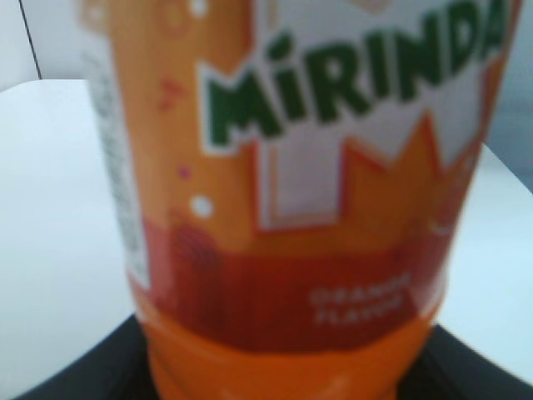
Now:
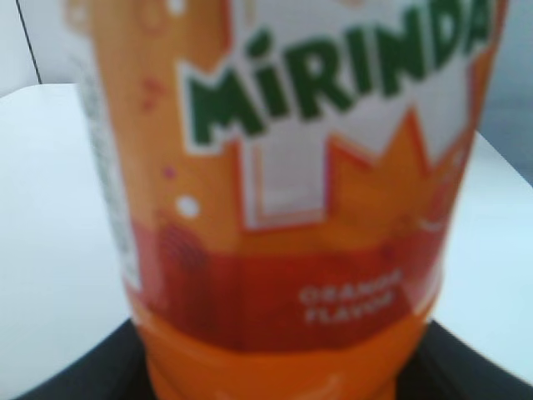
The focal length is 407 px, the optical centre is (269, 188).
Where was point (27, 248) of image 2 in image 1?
[25, 247]
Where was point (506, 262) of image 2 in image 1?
[507, 271]
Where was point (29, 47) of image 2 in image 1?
[29, 42]
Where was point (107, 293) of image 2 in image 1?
[106, 295]
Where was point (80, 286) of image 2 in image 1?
[79, 287]
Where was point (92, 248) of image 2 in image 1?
[91, 248]
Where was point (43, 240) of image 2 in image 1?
[42, 239]
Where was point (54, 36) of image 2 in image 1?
[55, 31]
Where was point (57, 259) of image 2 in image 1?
[55, 259]
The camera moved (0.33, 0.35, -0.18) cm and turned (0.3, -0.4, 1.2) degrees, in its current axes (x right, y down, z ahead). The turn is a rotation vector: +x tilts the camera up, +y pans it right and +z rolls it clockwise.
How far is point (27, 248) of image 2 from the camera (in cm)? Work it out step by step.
Same point in image 1: (25, 247)
Lens distortion: small
Corrected for the turn = (25, 247) rotated by (-0.3, 0.4, -1.2) degrees = (30, 254)
Parallax in y = 254 - 248 = 6 px, too small to triangulate
Depth ≈ 28.1 cm
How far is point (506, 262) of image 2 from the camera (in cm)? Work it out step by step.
Same point in image 1: (507, 271)
Lens distortion: small
Corrected for the turn = (507, 271) rotated by (-0.3, 0.4, -1.2) degrees = (513, 269)
Parallax in x = 513 - 506 = 7 px, too small to triangulate
Depth ≈ 27.2 cm
